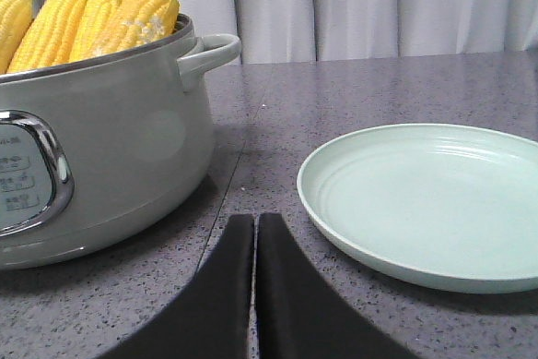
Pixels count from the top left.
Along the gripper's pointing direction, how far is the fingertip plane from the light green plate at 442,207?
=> Looking down the gripper's axis, the fingertips are behind the light green plate at 442,207 by 7.1 in.
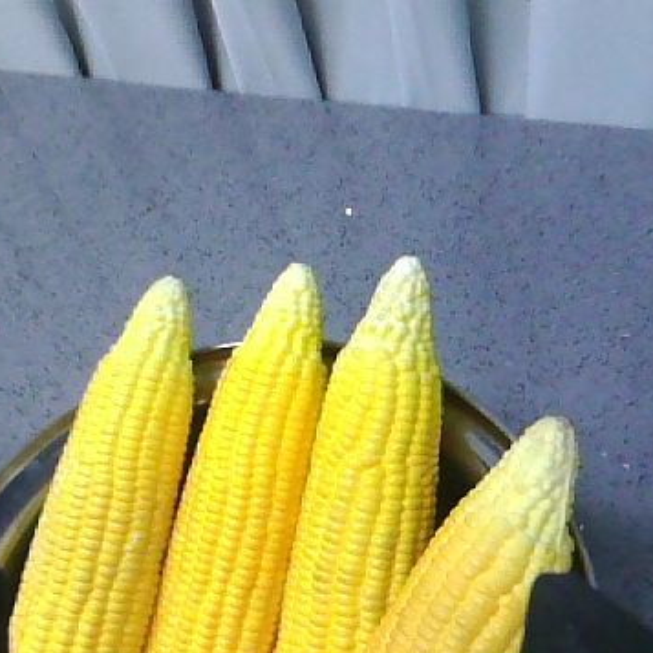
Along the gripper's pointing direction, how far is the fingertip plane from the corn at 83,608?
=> Looking down the gripper's axis, the fingertips are behind the corn at 83,608 by 6.9 in.
